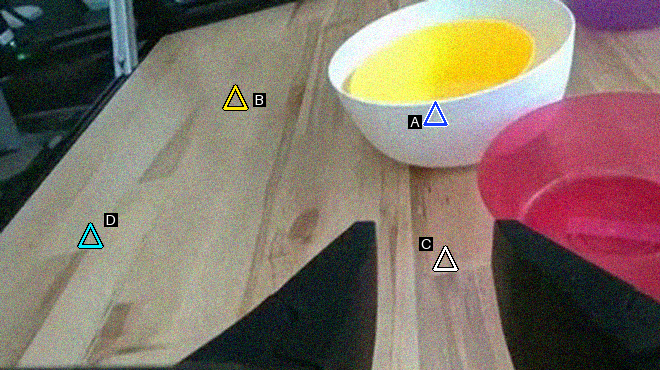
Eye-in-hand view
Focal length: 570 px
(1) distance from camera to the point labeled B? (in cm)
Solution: 53.1 centimeters.
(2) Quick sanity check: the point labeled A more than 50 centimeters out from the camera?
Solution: No.
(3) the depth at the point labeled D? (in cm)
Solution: 41.3 centimeters.
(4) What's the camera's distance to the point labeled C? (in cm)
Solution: 29.0 centimeters.
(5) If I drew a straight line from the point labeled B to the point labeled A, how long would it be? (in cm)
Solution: 27.0 centimeters.
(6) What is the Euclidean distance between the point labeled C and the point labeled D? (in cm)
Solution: 25.3 centimeters.
